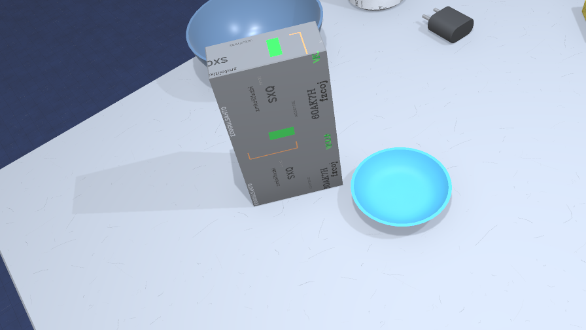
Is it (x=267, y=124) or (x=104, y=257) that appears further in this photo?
(x=104, y=257)

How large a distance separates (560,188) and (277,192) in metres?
0.265

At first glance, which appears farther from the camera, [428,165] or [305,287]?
[428,165]

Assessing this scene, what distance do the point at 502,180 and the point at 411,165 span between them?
0.086 meters

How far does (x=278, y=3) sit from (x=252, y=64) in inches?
12.36

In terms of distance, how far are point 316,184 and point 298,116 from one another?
0.321 feet

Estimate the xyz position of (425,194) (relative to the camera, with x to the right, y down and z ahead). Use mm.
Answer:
(126, 28, 500)

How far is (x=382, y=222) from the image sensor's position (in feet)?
1.543

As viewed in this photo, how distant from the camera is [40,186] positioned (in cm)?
58.7

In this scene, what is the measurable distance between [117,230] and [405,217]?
28.6cm

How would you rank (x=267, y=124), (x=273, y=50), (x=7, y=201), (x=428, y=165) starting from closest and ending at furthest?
(x=273, y=50) → (x=267, y=124) → (x=428, y=165) → (x=7, y=201)

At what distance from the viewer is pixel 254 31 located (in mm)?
695

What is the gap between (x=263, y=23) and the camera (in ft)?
2.276

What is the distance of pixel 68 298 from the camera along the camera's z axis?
1.607 feet

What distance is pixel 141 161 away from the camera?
0.589 metres

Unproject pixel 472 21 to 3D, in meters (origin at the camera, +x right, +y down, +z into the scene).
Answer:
(0.216, -0.173, 0.632)

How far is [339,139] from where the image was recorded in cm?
56.6

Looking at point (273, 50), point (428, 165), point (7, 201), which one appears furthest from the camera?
point (7, 201)

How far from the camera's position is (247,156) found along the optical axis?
0.469 meters

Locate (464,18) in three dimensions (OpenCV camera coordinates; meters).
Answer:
(0.205, -0.175, 0.628)

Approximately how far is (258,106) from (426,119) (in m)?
0.221

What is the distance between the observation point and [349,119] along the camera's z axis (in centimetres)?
58.3
